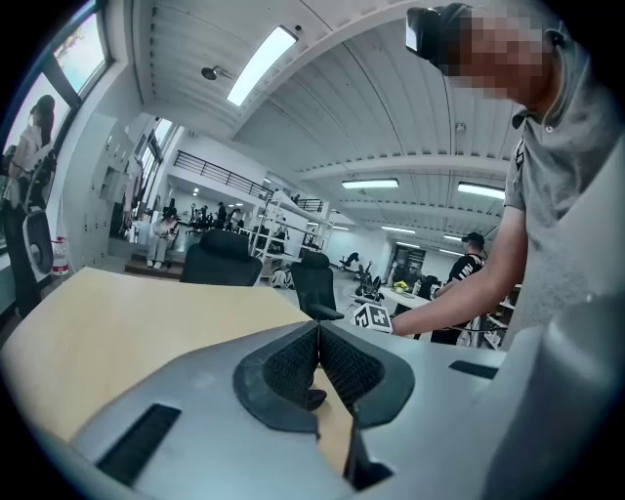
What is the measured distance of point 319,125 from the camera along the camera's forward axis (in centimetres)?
185.4

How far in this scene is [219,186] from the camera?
15.501 ft

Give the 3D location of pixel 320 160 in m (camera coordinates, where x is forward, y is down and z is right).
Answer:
(2.823, -1.853, 0.113)

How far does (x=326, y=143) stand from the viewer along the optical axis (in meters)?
2.235

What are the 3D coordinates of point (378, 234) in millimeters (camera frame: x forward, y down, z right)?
(4262, -424, 1910)

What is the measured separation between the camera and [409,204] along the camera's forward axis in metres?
3.439

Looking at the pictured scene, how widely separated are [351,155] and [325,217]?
6.566ft

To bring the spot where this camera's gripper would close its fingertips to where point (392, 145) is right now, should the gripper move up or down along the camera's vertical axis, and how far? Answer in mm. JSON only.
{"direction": "up", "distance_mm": 1629}

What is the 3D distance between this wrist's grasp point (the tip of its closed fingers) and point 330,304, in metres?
1.391

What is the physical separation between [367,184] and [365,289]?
202.9 cm

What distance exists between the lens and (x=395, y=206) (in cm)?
368.0

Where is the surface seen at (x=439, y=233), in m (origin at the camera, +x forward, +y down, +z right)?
(3.790, -0.467, 3.879)

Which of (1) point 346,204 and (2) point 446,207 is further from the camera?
(1) point 346,204

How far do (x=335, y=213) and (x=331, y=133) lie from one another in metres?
2.700

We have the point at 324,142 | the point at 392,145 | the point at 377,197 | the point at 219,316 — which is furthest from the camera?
the point at 377,197

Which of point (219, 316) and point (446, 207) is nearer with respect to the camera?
point (219, 316)

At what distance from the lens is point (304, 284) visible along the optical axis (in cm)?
127.2

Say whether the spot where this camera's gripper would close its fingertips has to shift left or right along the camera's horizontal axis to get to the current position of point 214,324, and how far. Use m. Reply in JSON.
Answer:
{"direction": "left", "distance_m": 0.334}

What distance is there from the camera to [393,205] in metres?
3.710

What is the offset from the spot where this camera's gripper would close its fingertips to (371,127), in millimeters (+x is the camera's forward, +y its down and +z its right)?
(1515, -1734, 767)

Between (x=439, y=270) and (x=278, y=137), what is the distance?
5716 mm

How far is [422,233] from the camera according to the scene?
4013 mm

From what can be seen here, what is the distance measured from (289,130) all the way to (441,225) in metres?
4.709

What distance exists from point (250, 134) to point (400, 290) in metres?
3.833

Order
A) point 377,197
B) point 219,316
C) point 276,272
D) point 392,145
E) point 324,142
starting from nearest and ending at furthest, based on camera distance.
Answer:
point 219,316, point 392,145, point 324,142, point 276,272, point 377,197

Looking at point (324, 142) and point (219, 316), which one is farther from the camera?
point (324, 142)

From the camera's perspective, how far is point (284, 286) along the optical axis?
3.148 metres
